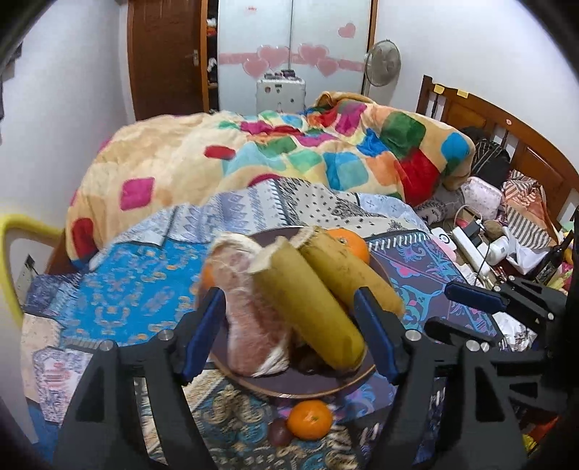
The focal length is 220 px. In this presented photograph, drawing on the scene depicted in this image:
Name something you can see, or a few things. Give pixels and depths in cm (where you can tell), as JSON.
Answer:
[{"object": "yellow chair", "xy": [22, 231]}, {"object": "small mandarin", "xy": [310, 419], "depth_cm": 11.5}, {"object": "pink pomelo wedge", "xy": [250, 307], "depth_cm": 15.3}, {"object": "orange", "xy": [349, 244]}, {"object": "dark brown plate", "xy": [311, 383], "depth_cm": 14.4}, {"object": "wooden headboard", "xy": [507, 127]}]

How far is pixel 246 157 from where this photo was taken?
47.0cm

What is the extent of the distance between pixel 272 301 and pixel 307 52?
2.109m

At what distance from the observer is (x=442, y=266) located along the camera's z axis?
9.91 inches

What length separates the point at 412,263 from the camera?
260 millimetres

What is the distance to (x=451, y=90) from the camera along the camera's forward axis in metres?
0.925

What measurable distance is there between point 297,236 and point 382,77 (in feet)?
5.929

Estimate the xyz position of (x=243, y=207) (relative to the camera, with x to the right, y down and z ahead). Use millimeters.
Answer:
(-87, -48, 406)

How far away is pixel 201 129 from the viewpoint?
0.682m

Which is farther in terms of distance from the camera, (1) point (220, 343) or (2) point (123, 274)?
(2) point (123, 274)

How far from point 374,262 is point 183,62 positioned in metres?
2.592

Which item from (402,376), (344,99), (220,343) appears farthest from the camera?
(344,99)

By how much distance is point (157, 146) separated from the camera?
52.6 centimetres

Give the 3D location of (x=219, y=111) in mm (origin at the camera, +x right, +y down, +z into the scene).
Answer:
(-630, -1084, 1688)

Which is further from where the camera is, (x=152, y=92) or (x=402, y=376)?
(x=152, y=92)

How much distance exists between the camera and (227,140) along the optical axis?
619mm

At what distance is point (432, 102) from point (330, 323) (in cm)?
172.1

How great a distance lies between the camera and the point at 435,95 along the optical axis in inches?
42.85
